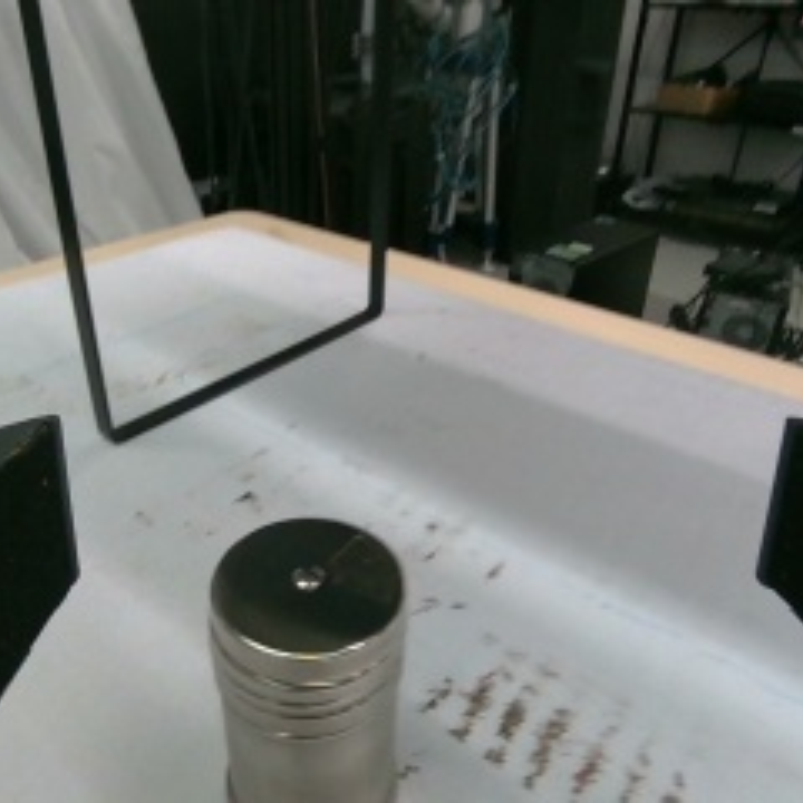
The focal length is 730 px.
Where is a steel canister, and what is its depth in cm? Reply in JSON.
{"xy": [306, 587], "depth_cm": 14.4}
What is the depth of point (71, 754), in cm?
19.9
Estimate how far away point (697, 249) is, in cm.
268.0
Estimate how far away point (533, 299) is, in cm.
53.7
